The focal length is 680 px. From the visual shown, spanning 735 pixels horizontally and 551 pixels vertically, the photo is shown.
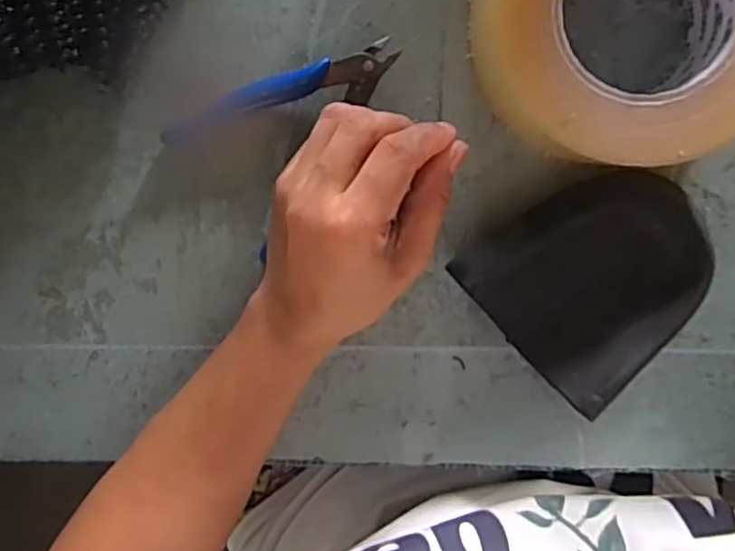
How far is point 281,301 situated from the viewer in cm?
31.7

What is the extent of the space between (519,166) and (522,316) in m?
0.075

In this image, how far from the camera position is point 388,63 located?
32.8cm

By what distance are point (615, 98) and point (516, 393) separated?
0.521ft

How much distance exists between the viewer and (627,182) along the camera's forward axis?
1.106 feet

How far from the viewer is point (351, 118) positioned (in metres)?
0.283

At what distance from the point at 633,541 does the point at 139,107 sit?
293 mm

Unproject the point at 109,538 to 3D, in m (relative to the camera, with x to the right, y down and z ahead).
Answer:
(-0.124, 0.126, 0.326)

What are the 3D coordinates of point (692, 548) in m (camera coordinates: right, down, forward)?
(0.116, 0.098, 0.267)

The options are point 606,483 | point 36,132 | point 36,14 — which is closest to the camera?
point 36,14

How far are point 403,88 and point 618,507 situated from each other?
20.9 cm

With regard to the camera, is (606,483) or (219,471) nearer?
(219,471)

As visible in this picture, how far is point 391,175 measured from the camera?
274mm

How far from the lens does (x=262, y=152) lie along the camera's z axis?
1.121ft

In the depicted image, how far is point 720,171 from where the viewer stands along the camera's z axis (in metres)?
0.354

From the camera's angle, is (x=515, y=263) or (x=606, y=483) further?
(x=606, y=483)

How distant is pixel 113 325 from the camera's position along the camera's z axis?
36.0 cm

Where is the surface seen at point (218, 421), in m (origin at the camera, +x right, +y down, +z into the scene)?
(-0.071, 0.069, 0.325)

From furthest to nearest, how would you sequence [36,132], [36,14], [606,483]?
[606,483] → [36,132] → [36,14]

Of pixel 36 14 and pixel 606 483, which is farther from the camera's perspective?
pixel 606 483

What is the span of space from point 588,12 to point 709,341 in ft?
0.578

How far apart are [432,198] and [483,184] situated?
0.059 meters

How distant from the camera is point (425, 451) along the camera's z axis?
1.229 feet
